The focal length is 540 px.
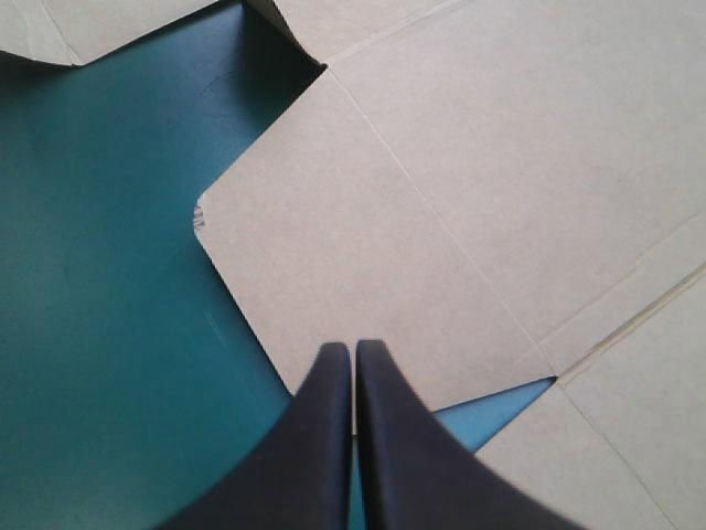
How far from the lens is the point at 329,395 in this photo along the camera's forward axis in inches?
3.60

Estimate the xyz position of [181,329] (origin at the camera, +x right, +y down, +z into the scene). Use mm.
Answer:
(-71, 39, 232)

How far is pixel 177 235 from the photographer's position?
0.249 metres

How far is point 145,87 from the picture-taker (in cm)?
28.2

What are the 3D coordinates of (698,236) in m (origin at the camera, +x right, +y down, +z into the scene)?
(0.165, 0.000, 0.261)

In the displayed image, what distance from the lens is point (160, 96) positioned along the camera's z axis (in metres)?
0.280

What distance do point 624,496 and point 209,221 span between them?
20.7cm

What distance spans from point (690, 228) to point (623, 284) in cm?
4.8

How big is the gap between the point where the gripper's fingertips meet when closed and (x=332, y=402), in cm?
3.1

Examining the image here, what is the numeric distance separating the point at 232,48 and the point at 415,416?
256 mm

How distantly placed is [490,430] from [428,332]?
0.046m

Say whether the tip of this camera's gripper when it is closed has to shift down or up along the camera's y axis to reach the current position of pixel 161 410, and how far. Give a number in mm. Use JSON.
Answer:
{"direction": "down", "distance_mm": 37}

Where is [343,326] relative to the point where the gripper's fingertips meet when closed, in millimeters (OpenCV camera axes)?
(-4, 7, 118)

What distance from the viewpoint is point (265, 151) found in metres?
0.275

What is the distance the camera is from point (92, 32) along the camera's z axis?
302 millimetres

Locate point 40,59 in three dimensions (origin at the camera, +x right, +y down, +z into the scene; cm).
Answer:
(-15.9, -9.2, 28.4)

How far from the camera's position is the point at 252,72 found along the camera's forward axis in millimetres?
288

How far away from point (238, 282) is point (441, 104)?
141mm

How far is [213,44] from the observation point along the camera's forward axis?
0.966 ft

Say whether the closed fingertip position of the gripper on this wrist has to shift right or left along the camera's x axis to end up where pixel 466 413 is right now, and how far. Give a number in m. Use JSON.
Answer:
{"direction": "right", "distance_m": 0.046}

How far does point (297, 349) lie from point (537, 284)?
0.369ft

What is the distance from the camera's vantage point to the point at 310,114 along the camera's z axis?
0.285 meters
